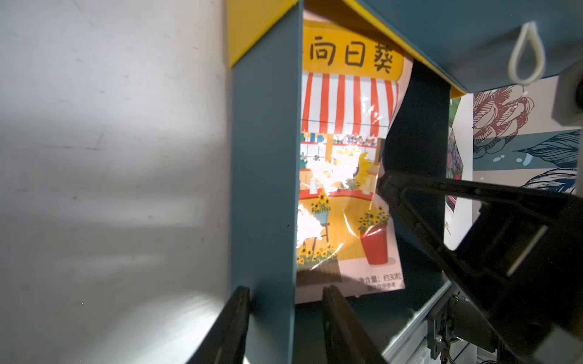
> Need to know if the spot at x=380, y=155 is further from the camera than the spot at x=173, y=331.
A) No B) Yes
B
> How far back from the spot at x=373, y=348 is the spot at x=152, y=301 along the optical axis?
A) 4 cm B) 28 cm C) 14 cm D) 7 cm
A
> hey which is further back, the spot at x=352, y=305 or the spot at x=279, y=304
A) the spot at x=279, y=304 B) the spot at x=352, y=305
B
> How far away from the viewer does the spot at x=191, y=167 sit?
A) 23 cm B) 50 cm C) 10 cm
C
